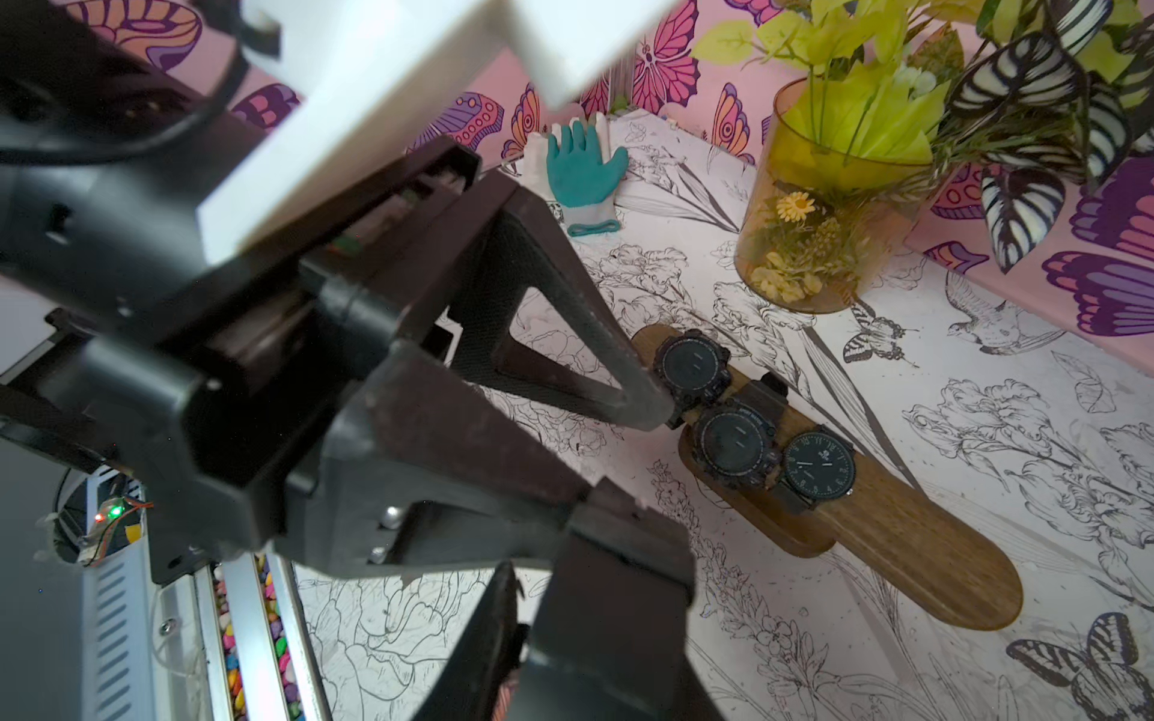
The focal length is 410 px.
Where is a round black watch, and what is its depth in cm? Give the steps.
Location: (691, 358)
Endpoints: (684, 333), (702, 405)
Span in pixels = sqrt((702 - 684)**2 + (405 - 333)**2) = 74 px
Real span ~ 5.1 cm
Distance from the camera = focal length * real span / span in pixels = 410 * 5.1 / 74 = 28.3 cm
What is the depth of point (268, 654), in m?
0.282
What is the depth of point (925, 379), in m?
0.389
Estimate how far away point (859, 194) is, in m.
0.336
